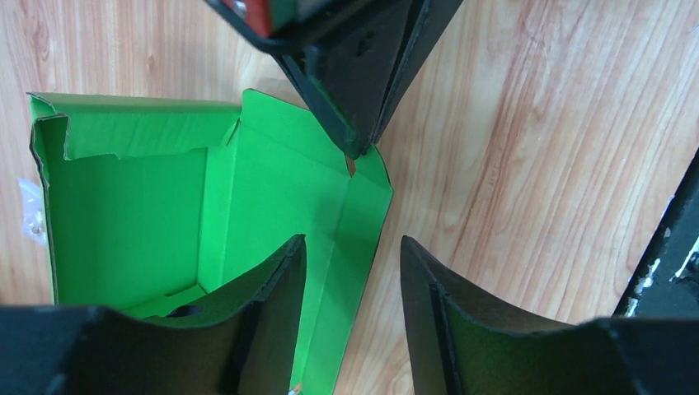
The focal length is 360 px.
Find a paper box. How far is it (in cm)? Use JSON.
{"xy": [185, 183], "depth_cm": 19.4}
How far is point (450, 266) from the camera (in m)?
0.17
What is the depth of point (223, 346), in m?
0.06
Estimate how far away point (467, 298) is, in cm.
8.4
